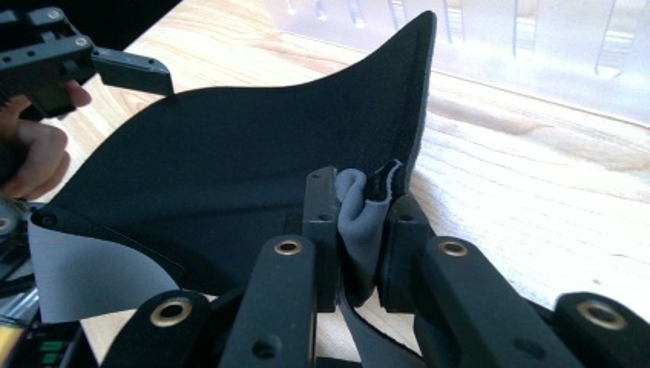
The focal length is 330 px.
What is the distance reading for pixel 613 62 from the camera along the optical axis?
0.160 meters

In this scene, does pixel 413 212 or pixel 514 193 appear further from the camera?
pixel 514 193

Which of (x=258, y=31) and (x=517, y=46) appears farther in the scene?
(x=258, y=31)

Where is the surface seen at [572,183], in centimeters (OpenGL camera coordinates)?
(12.7, 0.0, -16.9)

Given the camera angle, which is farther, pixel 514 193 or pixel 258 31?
pixel 258 31

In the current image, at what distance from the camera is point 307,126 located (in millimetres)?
211

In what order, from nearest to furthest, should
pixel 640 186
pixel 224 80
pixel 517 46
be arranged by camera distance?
pixel 640 186 < pixel 517 46 < pixel 224 80

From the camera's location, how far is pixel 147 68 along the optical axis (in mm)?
168

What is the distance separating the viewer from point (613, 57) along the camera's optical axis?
15.9 cm

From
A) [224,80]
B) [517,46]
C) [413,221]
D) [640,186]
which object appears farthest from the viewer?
[224,80]

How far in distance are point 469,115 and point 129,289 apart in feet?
0.699

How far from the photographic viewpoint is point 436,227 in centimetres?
18.1

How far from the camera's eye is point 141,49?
1.360 feet

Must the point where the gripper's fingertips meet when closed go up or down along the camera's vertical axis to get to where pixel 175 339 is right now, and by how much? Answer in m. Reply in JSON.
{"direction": "down", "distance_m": 0.017}

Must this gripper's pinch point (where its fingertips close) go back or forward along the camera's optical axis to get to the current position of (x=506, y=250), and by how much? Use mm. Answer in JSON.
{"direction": "forward", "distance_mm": 51}

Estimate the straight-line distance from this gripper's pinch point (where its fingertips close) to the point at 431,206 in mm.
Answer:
92

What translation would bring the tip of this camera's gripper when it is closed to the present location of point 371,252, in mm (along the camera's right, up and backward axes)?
(3, -10, 32)

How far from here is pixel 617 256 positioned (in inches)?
5.80

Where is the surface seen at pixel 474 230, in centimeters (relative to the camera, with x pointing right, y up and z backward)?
(7.8, -2.5, -17.4)

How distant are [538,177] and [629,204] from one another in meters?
0.038

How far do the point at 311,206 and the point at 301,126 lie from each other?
0.448ft

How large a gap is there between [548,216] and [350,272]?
133 millimetres

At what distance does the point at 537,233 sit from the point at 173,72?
0.362 meters

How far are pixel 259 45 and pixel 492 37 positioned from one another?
22.1cm

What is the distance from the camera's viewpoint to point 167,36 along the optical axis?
41.0 centimetres

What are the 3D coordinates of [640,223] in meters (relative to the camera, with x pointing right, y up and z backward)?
(0.144, -0.018, -0.151)

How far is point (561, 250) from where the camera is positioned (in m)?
0.156
